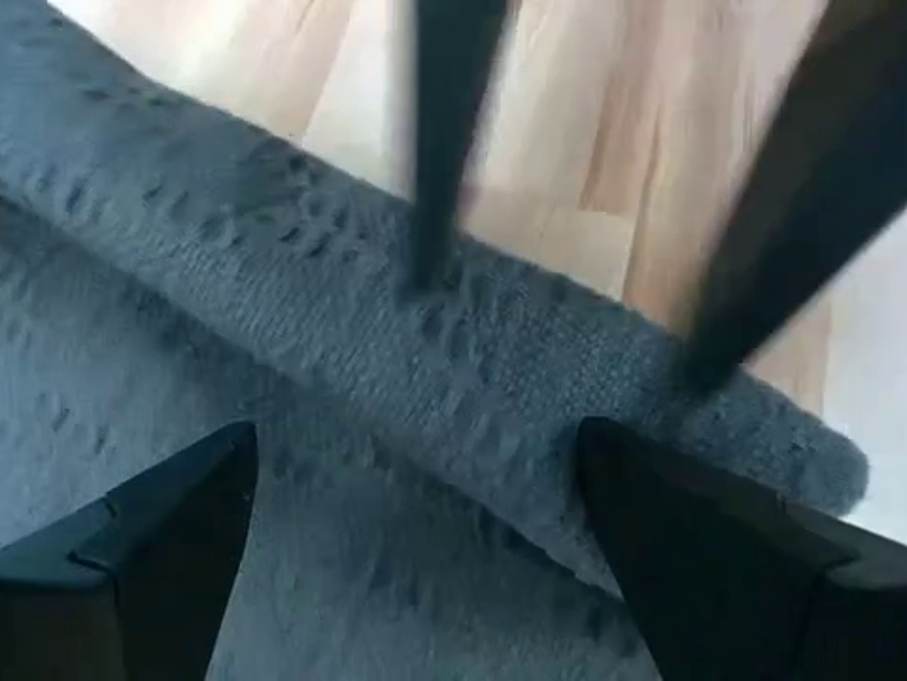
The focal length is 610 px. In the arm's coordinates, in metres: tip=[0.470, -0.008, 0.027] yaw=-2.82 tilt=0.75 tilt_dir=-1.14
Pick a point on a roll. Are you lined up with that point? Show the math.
Roll: pixel (516, 331)
Going straight down, the gripper lands at: (426, 454)
Error right in the picture ≈ 0.017 m
Error up in the picture ≈ 0.020 m
Picture right, in the arm's axes = (cos(yaw), sin(yaw)) = (cos(-2.82), sin(-2.82)) = (-0.949, -0.316)
Picture up, in the arm's axes = (-sin(yaw), cos(yaw)) = (0.316, -0.949)
Move = error right · picture right + error up · picture up = 0.017 · (-0.949, -0.316) + 0.020 · (0.316, -0.949) = (-0.010, -0.024) m
Goal = tip + move = (0.470, -0.008) + (-0.010, -0.024) = (0.460, -0.032) m
Length of the move = √((-0.010)² + (-0.024)²) = 0.026 m
Lined up (within 0.02 m)? 0.026 ≥ 0.02, so no
